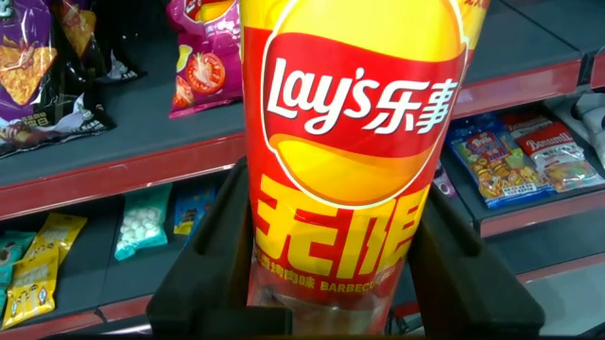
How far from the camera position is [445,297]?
0.087m

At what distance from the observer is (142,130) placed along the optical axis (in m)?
0.386

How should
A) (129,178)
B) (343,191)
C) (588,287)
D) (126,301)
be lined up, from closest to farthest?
1. (343,191)
2. (129,178)
3. (126,301)
4. (588,287)

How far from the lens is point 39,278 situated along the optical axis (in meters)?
0.719

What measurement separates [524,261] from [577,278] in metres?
0.269

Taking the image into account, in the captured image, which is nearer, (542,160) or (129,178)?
(129,178)

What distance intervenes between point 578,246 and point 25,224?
1.714m

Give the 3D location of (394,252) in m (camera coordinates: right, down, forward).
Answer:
(0.029, 0.026, 0.100)

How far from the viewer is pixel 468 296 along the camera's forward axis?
0.079 meters

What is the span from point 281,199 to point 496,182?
2.612ft

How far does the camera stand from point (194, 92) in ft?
1.246

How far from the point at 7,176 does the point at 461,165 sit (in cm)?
88.6

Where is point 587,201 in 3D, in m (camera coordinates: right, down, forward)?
(0.681, 0.065, 0.741)

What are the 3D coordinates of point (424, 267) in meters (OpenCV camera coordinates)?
(0.040, 0.031, 0.103)

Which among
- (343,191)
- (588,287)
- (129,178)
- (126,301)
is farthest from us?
(588,287)

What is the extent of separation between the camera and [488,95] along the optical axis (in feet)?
1.230

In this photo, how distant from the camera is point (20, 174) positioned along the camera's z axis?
1.218 feet

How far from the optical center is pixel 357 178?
0.270ft

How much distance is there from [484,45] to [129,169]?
1.562 ft

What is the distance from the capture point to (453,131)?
81.9cm

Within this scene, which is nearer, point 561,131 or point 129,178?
point 129,178

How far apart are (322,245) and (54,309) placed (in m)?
0.870

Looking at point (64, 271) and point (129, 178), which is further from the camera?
point (64, 271)
